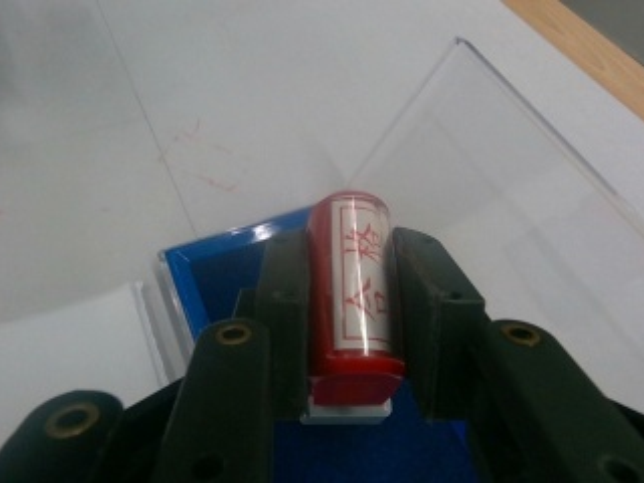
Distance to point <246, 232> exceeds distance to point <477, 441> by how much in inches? 4.5 inches
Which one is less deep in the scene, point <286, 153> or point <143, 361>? point <143, 361>
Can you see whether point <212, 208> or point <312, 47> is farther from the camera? point <312, 47>
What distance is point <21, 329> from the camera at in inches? 6.5 inches
